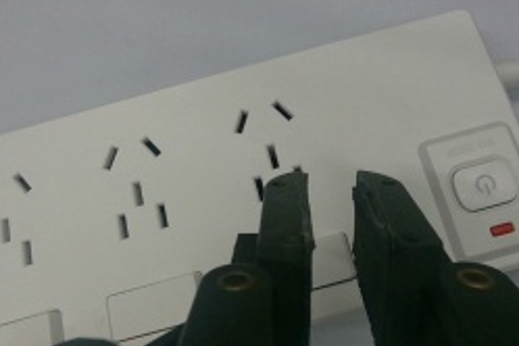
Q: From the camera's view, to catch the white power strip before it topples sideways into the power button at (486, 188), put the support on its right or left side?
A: Right
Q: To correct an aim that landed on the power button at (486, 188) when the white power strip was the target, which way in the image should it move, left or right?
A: Left
